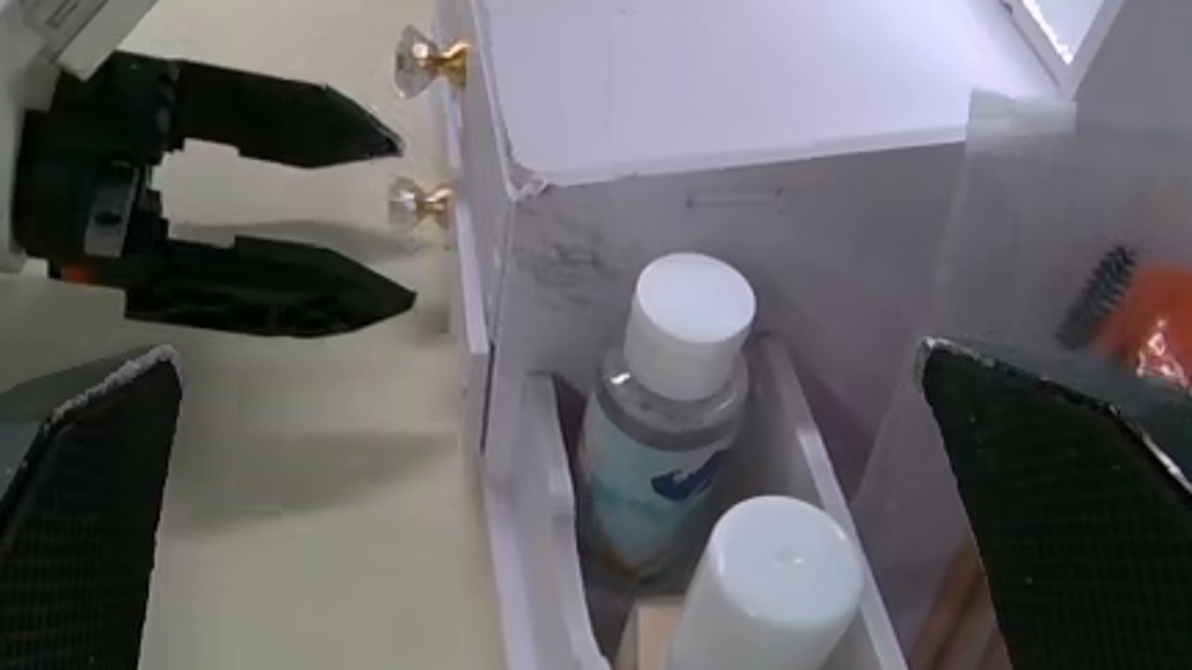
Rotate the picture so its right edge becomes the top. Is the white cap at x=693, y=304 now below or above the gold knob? above
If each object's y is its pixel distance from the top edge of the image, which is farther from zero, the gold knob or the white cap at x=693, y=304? the white cap
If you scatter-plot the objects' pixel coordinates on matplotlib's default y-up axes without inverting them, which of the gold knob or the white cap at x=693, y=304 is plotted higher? the white cap
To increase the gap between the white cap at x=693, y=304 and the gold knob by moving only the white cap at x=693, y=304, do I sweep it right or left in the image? right
